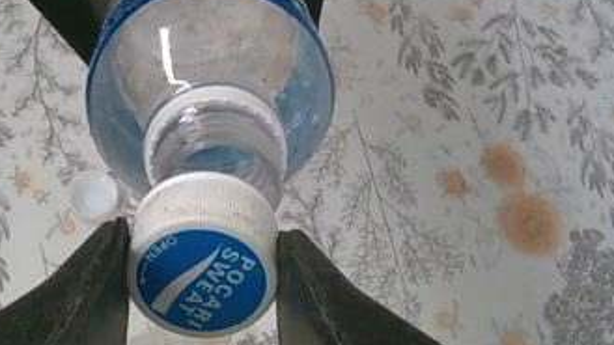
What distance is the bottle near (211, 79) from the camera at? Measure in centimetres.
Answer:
~16.9 cm
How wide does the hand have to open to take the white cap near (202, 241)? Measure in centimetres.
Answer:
~2.6 cm
